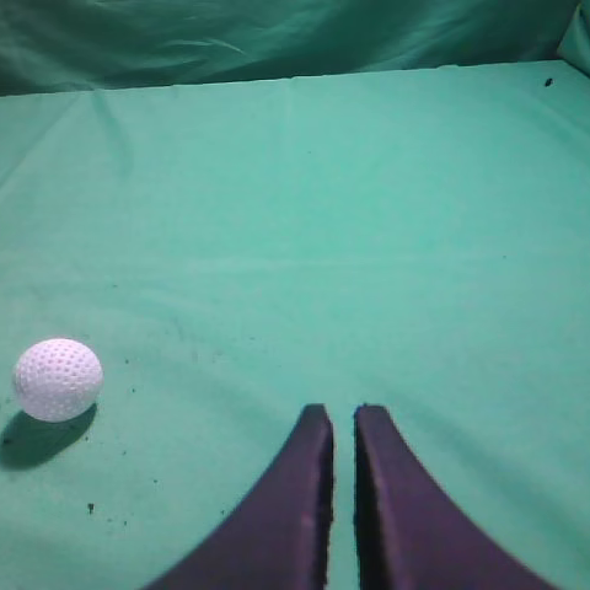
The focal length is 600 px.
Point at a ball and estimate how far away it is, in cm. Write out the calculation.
Location: (58, 375)
Edge pixels: (48, 339), (68, 419)
Apparent size = √((68 − 48)² + (419 − 339)²) = 82 px
Actual size ≈ 3.9 cm
Depth = focal length × actual size ÷ apparent size = 600 × 3.9 ÷ 82 = 28.5 cm
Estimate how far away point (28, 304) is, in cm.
36.6
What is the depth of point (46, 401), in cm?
27.0
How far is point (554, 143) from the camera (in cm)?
49.7
